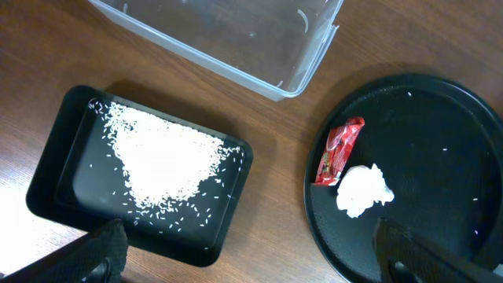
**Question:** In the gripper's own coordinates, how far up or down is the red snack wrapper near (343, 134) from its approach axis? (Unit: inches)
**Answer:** 3.2 inches down.

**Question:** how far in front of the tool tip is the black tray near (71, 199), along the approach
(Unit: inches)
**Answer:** 8.9 inches.

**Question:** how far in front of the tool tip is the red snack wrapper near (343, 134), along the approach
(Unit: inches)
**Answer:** 10.5 inches.

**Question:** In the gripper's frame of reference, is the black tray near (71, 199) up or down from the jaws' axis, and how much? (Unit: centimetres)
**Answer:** 16.7 centimetres down.

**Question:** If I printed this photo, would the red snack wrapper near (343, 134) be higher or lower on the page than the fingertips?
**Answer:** Higher.

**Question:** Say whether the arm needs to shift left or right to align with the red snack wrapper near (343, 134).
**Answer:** Right.

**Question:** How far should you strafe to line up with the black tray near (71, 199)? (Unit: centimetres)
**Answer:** 26.7 centimetres to the left.

